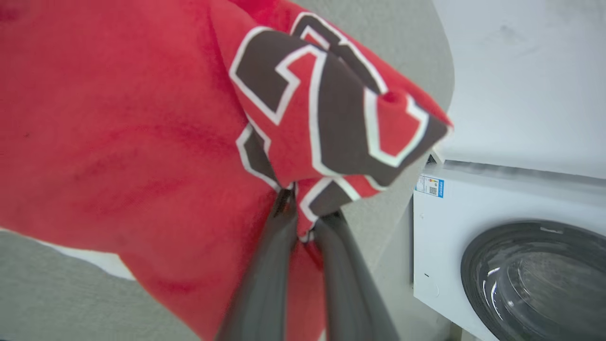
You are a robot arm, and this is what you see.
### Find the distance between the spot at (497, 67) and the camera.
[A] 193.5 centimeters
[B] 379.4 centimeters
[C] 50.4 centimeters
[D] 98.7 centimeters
C

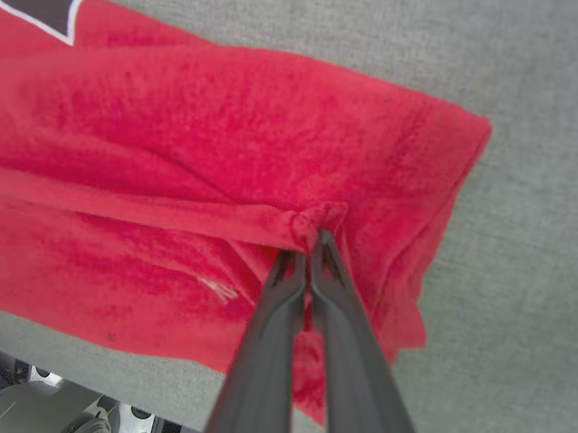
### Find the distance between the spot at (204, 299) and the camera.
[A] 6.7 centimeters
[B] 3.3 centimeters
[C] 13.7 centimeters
C

